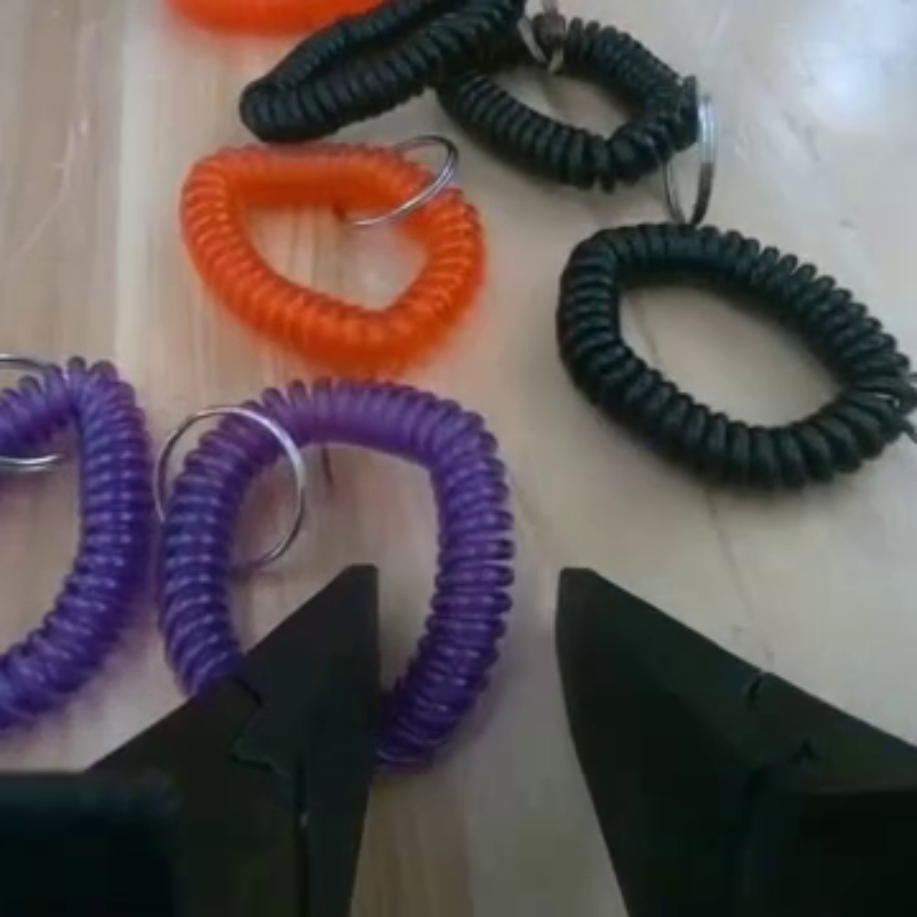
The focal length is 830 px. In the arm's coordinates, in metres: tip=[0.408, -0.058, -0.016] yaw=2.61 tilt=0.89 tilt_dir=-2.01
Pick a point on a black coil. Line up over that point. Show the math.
Black coil: at (790, 457)
Going straight down, the gripper lands at: (473, 609)
Gap right in the image ≈ 0.047 m
Gap up in the image ≈ 0.023 m
Image right, in the arm's axes = (cos(yaw), sin(yaw)) = (cos(2.61), sin(2.61)) = (-0.862, 0.507)
Image up, in the arm's axes = (-sin(yaw), cos(yaw)) = (-0.507, -0.862)
Move = gap right * image right + gap up * image up = 0.047 * (-0.862, 0.507) + 0.023 * (-0.507, -0.862) = (-0.052, 0.004) m
Target = tip + move = (0.408, -0.058) + (-0.052, 0.004) = (0.356, -0.054) m
Distance to move = sqrt((-0.052)^2 + 0.004^2) = 0.052 m
Lined up before moving (within 0.02 m)? 0.052 >= 0.02, so no
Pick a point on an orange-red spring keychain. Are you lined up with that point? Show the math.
Orange-red spring keychain: at (360, 342)
Going straight down, the gripper lands at: (473, 609)
Gap right in the image ≈ -0.016 m
Gap up in the image ≈ 0.047 m
Image right, in the arm's axes = (cos(yaw), sin(yaw)) = (cos(2.61), sin(2.61)) = (-0.862, 0.507)
Image up, in the arm's axes = (-sin(yaw), cos(yaw)) = (-0.507, -0.862)
Move = gap right * image right + gap up * image up = -0.016 * (-0.862, 0.507) + 0.047 * (-0.507, -0.862) = (-0.010, -0.049) m
Target = tip + move = (0.408, -0.058) + (-0.010, -0.049) = (0.398, -0.107) m
Distance to move = sqrt((-0.010)^2 + (-0.049)^2) = 0.050 m
Lined up (within 0.02 m)? 0.050 >= 0.02, so no
